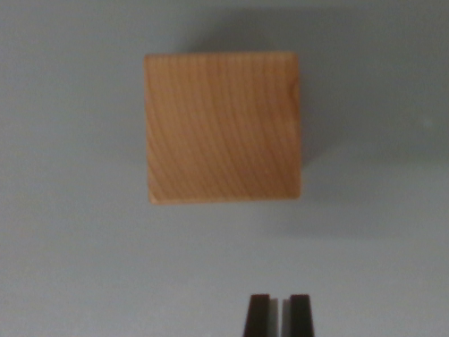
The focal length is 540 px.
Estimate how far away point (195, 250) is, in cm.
19.9
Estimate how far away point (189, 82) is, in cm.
15.5
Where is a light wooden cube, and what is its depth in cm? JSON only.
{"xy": [223, 109], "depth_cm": 15.6}
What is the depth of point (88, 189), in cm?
19.6
